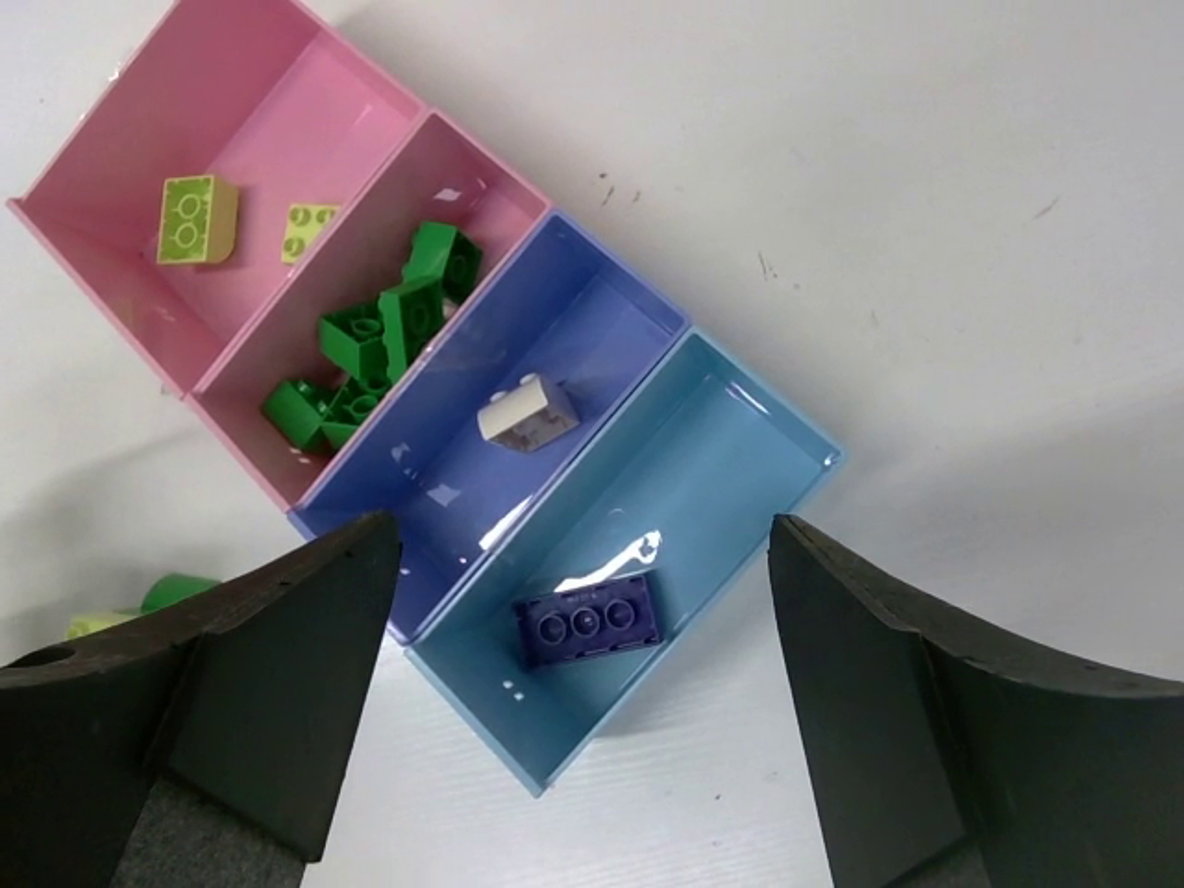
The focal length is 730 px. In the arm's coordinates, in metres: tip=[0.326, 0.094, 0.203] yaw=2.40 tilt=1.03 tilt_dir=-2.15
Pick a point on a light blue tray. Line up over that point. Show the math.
Light blue tray: pixel (679, 485)
Where the gripper would land: (703, 537)
Error right in the image ≈ -0.010 m
Error up in the image ≈ 0.023 m
Image right, in the arm's axes = (cos(yaw), sin(yaw)) = (cos(2.40), sin(2.40)) = (-0.737, 0.675)
Image up, in the arm's axes = (-sin(yaw), cos(yaw)) = (-0.675, -0.737)
Move = error right · image right + error up · image up = -0.010 · (-0.737, 0.675) + 0.023 · (-0.675, -0.737) = (-0.008, -0.024) m
Goal = tip + move = (0.326, 0.094) + (-0.008, -0.024) = (0.318, 0.070) m
Distance to move = √((-0.008)² + (-0.024)²) = 0.025 m
Lined up already (within 0.02 m)? 0.025 ≥ 0.02, so no
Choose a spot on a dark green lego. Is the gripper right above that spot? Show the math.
Dark green lego: pixel (446, 258)
Where the gripper would land: (703, 537)
Error right in the image ≈ -0.111 m
Error up in the image ≈ 0.126 m
Image right, in the arm's axes = (cos(yaw), sin(yaw)) = (cos(2.40), sin(2.40)) = (-0.737, 0.675)
Image up, in the arm's axes = (-sin(yaw), cos(yaw)) = (-0.675, -0.737)
Move = error right · image right + error up · image up = -0.111 · (-0.737, 0.675) + 0.126 · (-0.675, -0.737) = (-0.003, -0.168) m
Goal = tip + move = (0.326, 0.094) + (-0.003, -0.168) = (0.323, -0.074) m
Distance to move = √((-0.003)² + (-0.168)²) = 0.168 m
Lined up (within 0.02 m)? 0.168 ≥ 0.02, so no
